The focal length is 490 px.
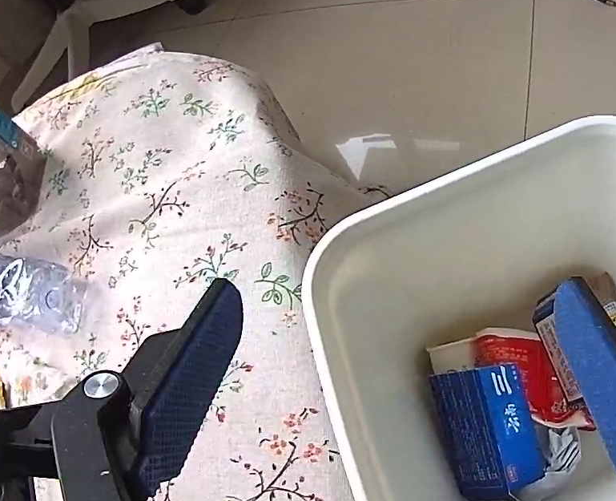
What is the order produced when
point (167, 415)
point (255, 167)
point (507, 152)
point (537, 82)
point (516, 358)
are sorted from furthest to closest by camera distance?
point (537, 82)
point (516, 358)
point (255, 167)
point (507, 152)
point (167, 415)

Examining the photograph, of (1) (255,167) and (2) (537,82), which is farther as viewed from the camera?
(2) (537,82)

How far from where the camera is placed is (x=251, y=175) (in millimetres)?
341

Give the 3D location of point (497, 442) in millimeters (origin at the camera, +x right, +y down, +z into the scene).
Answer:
(135, 151, 337)

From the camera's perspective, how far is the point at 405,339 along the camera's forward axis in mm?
386

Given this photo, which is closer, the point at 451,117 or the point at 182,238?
the point at 182,238

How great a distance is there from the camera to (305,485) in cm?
24.1

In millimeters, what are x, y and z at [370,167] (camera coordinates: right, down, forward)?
(82, -110, 641)

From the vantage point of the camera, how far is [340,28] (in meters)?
0.787

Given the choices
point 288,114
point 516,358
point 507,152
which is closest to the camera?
point 507,152

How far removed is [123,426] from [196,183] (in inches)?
11.49

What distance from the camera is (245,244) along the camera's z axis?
31.8 centimetres

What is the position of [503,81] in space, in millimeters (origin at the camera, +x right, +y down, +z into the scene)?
(262, -226, 602)

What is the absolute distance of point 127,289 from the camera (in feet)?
1.149

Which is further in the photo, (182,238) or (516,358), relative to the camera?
(516,358)

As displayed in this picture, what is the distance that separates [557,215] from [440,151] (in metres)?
0.324

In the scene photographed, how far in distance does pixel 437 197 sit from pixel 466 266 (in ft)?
0.260

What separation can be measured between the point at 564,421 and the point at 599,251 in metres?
0.153

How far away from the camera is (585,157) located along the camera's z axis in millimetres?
255

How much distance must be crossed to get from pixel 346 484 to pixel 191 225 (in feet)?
0.658

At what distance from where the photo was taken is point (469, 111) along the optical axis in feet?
1.993

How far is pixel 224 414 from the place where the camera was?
277mm

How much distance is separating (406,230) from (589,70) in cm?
46.4
